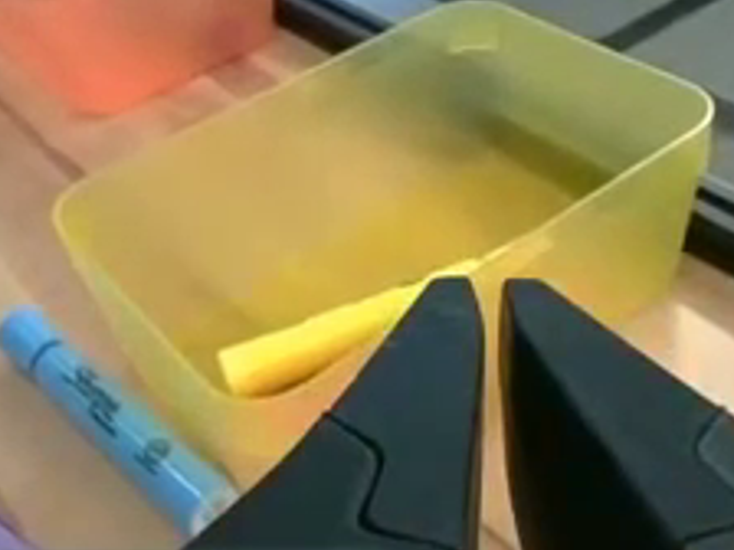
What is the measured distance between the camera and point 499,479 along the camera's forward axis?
315mm

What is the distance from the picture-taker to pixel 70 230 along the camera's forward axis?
0.33m

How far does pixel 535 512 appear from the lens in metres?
0.09

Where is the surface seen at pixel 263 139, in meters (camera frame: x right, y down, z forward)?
(-0.036, -0.048, 0.376)

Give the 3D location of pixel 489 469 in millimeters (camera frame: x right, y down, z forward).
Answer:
(36, 55, 317)

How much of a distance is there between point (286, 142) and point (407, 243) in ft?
0.20

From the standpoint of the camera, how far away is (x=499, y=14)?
39.7 cm

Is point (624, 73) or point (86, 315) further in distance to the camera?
point (86, 315)

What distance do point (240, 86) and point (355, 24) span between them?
0.208 ft

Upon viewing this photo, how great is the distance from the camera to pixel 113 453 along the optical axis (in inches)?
13.01

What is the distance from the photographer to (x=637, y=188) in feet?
1.03

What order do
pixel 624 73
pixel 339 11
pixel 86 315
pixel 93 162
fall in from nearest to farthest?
pixel 624 73 → pixel 86 315 → pixel 93 162 → pixel 339 11

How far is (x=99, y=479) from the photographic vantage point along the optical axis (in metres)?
0.34

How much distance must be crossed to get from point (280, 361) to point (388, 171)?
0.11 meters

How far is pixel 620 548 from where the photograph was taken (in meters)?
0.07

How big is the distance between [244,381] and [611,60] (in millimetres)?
163

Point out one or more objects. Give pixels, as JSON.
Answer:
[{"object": "yellow marker", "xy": [329, 342]}]
